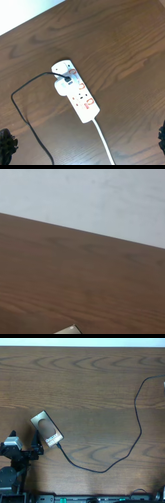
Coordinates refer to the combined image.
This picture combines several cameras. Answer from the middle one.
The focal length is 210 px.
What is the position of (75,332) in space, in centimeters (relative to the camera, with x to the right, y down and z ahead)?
(-1.0, 11.2, 28.5)

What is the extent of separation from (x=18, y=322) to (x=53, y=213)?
1.185ft

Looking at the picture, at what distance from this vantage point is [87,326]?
314 millimetres

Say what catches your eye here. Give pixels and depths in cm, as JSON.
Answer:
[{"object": "tabletop", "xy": [70, 260], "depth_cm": 46.7}]

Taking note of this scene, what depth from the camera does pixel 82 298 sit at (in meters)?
0.365

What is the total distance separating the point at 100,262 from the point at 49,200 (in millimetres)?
225

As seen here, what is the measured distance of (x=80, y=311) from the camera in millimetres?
337

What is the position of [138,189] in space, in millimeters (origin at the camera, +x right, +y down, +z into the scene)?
(149, -164, 563)

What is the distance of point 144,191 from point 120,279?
0.264 meters

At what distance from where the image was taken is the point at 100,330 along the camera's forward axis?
12.32 inches

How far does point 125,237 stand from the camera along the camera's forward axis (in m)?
0.628

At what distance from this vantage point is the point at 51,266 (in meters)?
0.427

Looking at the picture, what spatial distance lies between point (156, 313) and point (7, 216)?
0.449 m

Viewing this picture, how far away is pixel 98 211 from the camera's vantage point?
58.9cm

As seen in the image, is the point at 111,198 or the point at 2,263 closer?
the point at 2,263

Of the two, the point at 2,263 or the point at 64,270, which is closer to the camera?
the point at 2,263

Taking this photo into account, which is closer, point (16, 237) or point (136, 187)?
point (16, 237)

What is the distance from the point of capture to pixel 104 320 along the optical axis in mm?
332
